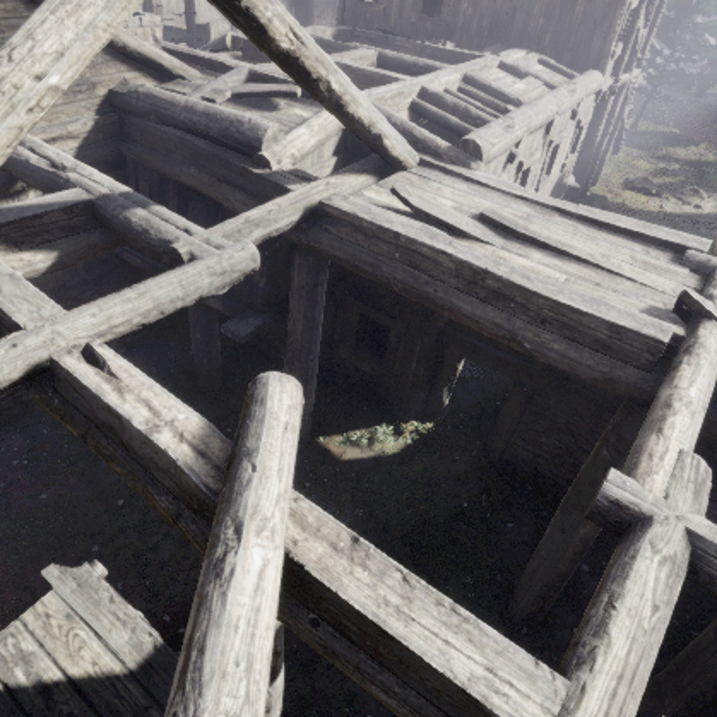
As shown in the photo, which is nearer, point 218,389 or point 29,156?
point 29,156

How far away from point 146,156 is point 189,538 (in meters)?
7.12

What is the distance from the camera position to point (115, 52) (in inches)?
337

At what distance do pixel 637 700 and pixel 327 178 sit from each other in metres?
6.56

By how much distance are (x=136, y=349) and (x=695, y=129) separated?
36.4 m

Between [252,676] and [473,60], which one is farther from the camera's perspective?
[473,60]

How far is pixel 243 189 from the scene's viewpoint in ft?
26.0

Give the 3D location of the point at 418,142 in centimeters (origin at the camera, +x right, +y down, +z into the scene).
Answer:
(95, -354, 892)

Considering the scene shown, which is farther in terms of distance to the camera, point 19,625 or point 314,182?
point 314,182

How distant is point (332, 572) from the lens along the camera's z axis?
334 cm

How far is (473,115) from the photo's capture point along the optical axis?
10439 millimetres

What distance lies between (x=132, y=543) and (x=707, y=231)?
2398cm

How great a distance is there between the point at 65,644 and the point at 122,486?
14.5 feet

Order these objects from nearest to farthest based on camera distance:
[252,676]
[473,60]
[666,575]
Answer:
[252,676] < [666,575] < [473,60]

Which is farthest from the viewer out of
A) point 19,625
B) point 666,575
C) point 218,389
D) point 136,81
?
point 218,389

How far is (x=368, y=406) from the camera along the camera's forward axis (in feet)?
39.3

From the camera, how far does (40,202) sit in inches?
244

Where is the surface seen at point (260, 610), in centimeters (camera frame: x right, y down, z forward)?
(-50, 125, 275)

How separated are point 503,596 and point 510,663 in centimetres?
688

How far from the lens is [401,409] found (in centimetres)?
1195

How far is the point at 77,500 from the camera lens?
937 centimetres

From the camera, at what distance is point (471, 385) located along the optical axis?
13081 millimetres

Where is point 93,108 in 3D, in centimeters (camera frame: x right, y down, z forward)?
(-440, -414, 863)
